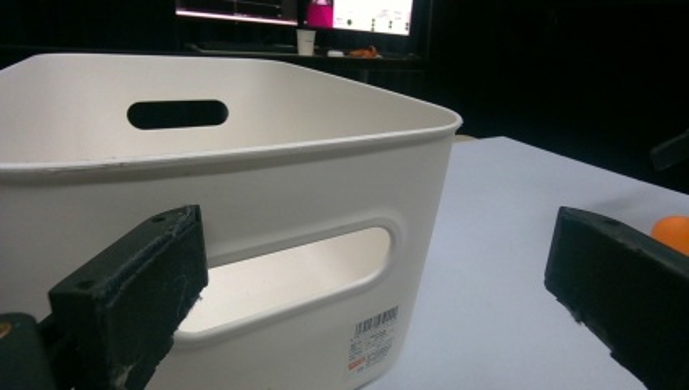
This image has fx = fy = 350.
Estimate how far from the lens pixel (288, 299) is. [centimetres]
25.8 cm.
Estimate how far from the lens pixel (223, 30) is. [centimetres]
159.3 cm.
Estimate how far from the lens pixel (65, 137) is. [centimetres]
26.6 cm.
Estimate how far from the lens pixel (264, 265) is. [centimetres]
29.5 cm.
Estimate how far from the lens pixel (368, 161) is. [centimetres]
12.4 cm.
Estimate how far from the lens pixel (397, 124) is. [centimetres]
19.6 cm.
